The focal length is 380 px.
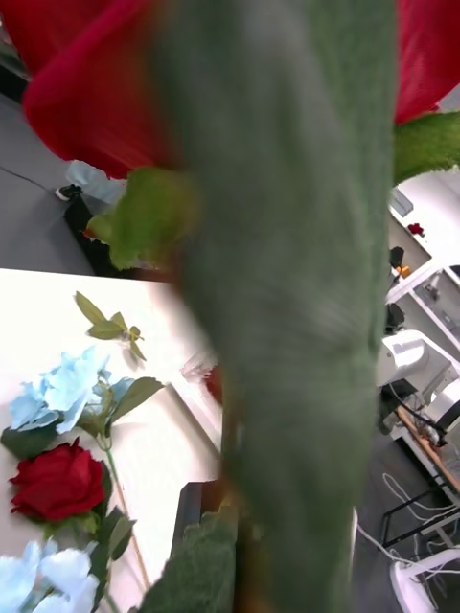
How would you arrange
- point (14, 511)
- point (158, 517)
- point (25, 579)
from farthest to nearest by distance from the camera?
1. point (158, 517)
2. point (14, 511)
3. point (25, 579)

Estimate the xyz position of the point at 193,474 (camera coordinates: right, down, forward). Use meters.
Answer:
(-0.053, 0.254, 0.565)

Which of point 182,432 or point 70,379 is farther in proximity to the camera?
point 182,432

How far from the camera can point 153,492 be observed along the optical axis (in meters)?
0.486

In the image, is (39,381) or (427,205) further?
(427,205)

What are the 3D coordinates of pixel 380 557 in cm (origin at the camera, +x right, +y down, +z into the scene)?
(103.2, 170.0, 250.9)

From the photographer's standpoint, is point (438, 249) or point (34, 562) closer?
point (34, 562)

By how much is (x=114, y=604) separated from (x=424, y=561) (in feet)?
9.284

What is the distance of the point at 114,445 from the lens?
0.490 m

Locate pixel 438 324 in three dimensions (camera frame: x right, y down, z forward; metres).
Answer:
(2.813, 0.235, 4.993)

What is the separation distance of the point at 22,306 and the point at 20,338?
0.062 meters

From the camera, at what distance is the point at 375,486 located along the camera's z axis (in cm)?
329.1

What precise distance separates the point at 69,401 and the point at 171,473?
0.236 m

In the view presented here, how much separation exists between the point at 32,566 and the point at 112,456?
23.6 centimetres

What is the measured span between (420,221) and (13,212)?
16.923 ft

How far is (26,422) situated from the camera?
14.36 inches

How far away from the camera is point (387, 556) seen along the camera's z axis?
258.2 cm

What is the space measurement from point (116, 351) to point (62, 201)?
2.183 m

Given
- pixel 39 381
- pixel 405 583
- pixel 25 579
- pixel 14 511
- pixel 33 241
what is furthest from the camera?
pixel 405 583

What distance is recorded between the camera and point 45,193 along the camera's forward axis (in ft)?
7.707

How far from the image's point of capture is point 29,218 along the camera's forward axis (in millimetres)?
2043

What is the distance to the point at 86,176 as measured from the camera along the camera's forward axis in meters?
2.521

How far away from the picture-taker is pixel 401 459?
14.741 feet
